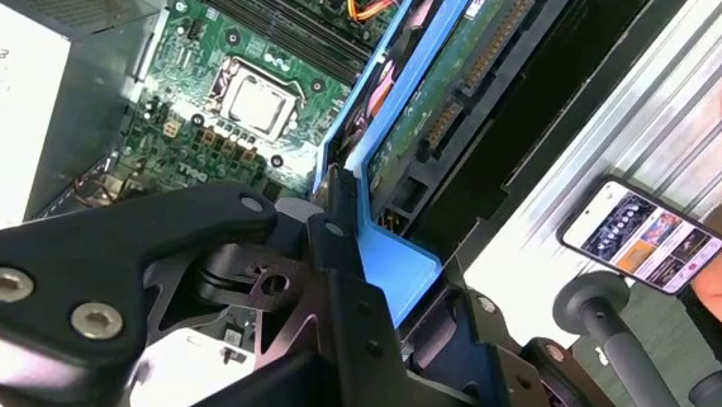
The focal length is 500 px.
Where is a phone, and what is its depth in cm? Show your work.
Location: (622, 227)
Edge pixels: (622, 273), (660, 200)
Apparent size = √((660 - 622)² + (273 - 200)²) = 82 px
True size ≈ 8.2 cm
Depth = focal length · true size / apparent size = 500 · 8.2 / 82 = 50.0 cm
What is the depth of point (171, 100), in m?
0.41
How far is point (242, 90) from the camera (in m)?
0.40
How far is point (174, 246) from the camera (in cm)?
8.7
